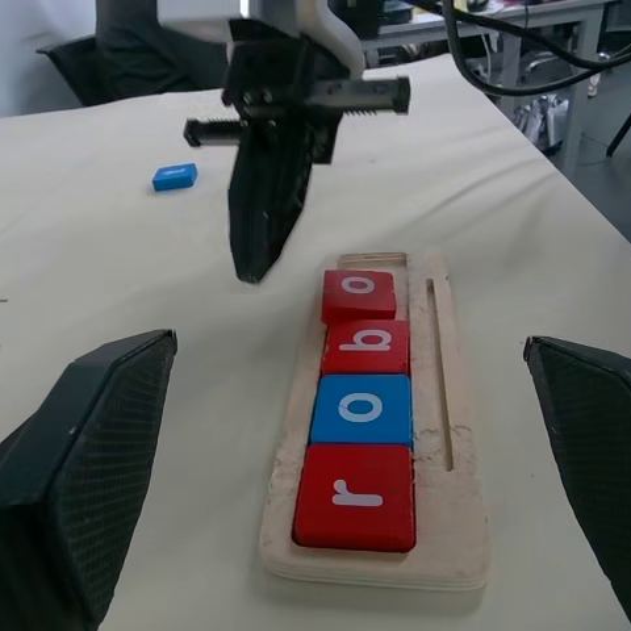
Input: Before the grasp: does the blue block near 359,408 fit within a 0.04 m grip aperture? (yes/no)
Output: yes
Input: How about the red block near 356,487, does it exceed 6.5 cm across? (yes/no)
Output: no
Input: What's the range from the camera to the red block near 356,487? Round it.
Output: 13 cm
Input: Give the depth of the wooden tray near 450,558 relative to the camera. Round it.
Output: 12 cm
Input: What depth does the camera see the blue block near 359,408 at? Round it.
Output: 16 cm
